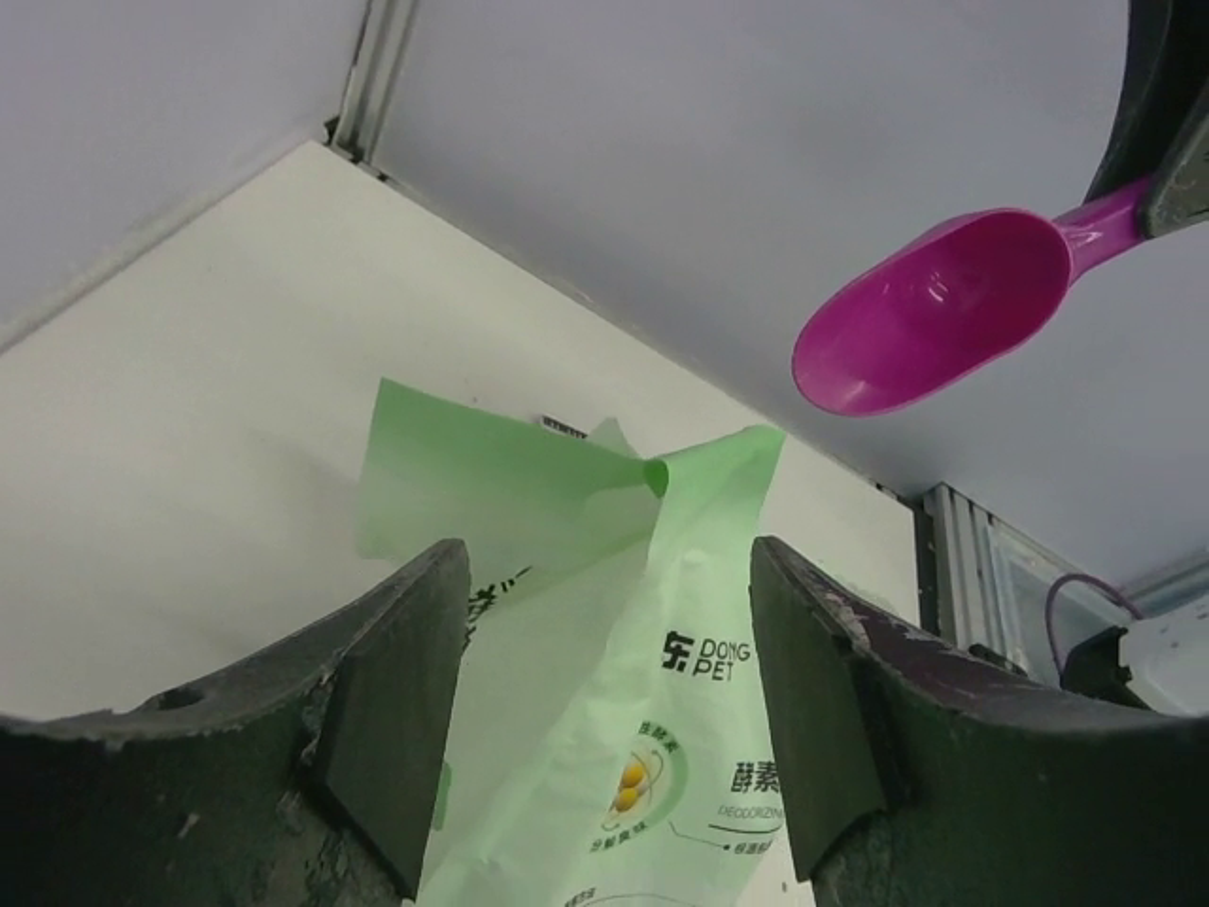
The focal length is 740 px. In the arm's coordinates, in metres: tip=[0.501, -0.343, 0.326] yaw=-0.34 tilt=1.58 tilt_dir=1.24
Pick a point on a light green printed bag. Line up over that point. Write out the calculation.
Light green printed bag: pixel (611, 773)
Spot straight below the gripper: (338, 856)
Offset right in the picture ≈ 0.048 m
Offset up in the picture ≈ -0.012 m, ignoring height (the point only appears above the landing spot because of the viewpoint)
Picture right, in the arm's axes = (cos(yaw), sin(yaw)) = (cos(-0.34), sin(-0.34)) = (0.943, -0.333)
Picture up, in the arm's axes = (-sin(yaw), cos(yaw)) = (0.333, 0.943)
Move = offset right * picture right + offset up * picture up = 0.048 * (0.943, -0.333) + (-0.012) * (0.333, 0.943) = (0.041, -0.027) m
New position = tip + move = (0.501, -0.343) + (0.041, -0.027) = (0.542, -0.370) m
Distance to move = sqrt(0.041^2 + (-0.027)^2) = 0.049 m
Lined up already (within 0.02 m)? 0.049 >= 0.02, so no
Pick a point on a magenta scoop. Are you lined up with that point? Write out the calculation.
Magenta scoop: pixel (958, 297)
Spot straight below the gripper: (338, 856)
Offset right in the picture ≈ 0.150 m
Offset up in the picture ≈ 0.153 m
Picture right, in the arm's axes = (cos(yaw), sin(yaw)) = (cos(-0.34), sin(-0.34)) = (0.943, -0.333)
Picture up, in the arm's axes = (-sin(yaw), cos(yaw)) = (0.333, 0.943)
Move = offset right * picture right + offset up * picture up = 0.150 * (0.943, -0.333) + 0.153 * (0.333, 0.943) = (0.192, 0.094) m
New position = tip + move = (0.501, -0.343) + (0.192, 0.094) = (0.693, -0.249) m
Distance to move = sqrt(0.192^2 + 0.094^2) = 0.214 m
Lined up (within 0.02 m)? 0.214 >= 0.02, so no
